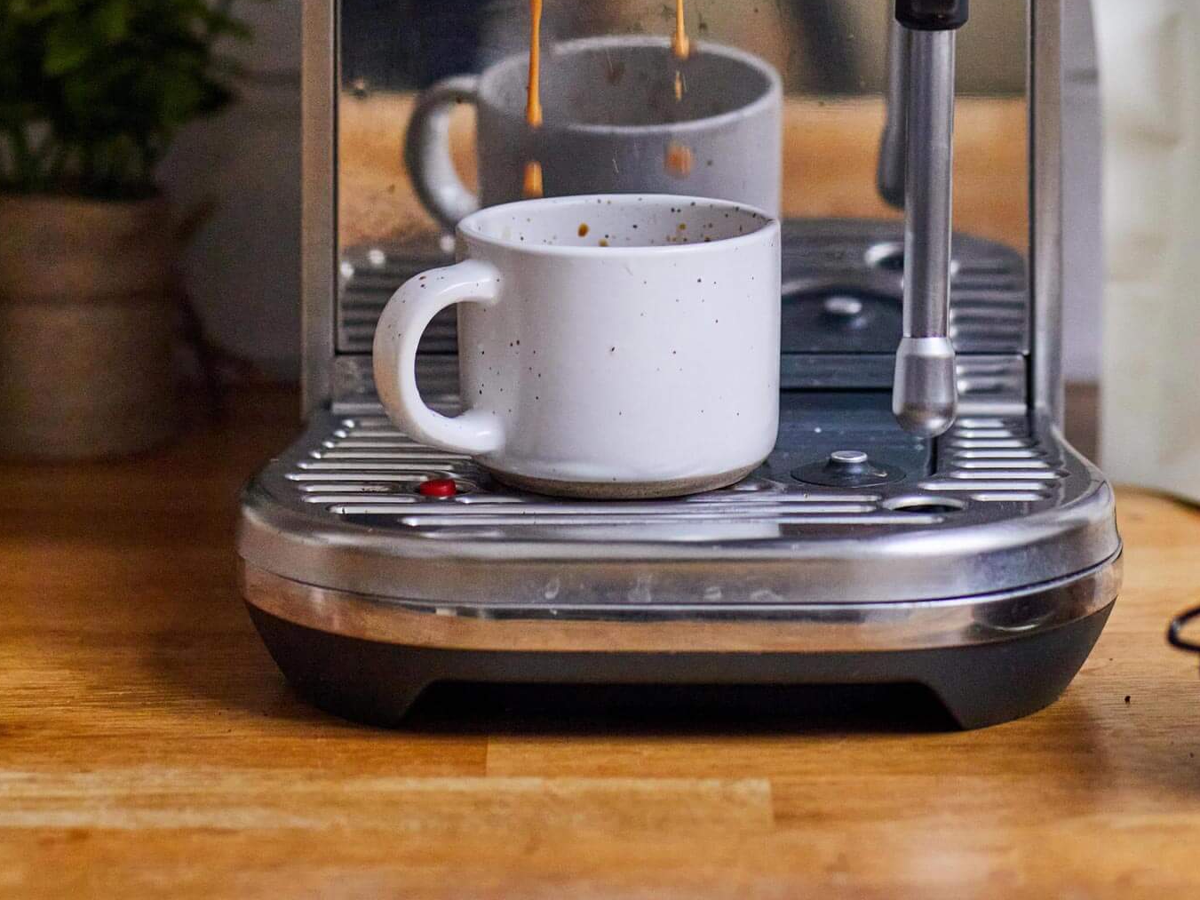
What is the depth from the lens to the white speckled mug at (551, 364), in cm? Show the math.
Edge pixels: (372, 344), (779, 344)
True size across the view ≈ 9.0 cm
Size in the image = 779 - 372 = 407 px
Focal length ≈ 6040 px
Depth = focal length · true size / size in the image = 6040 · 9.0 / 407 = 133.6 cm
